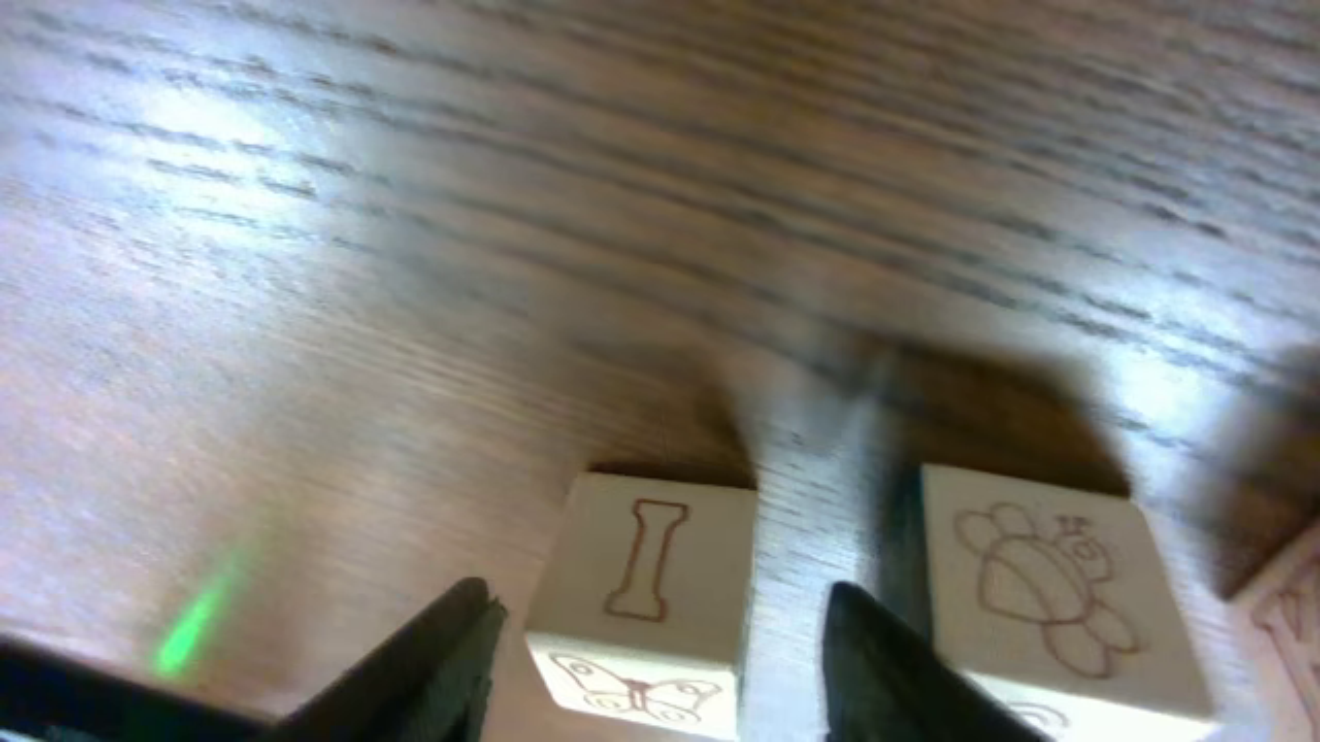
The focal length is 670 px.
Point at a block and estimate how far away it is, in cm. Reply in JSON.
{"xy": [640, 604], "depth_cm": 9.4}
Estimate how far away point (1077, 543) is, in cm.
8.5
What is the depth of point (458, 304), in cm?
9.5
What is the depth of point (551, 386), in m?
0.102
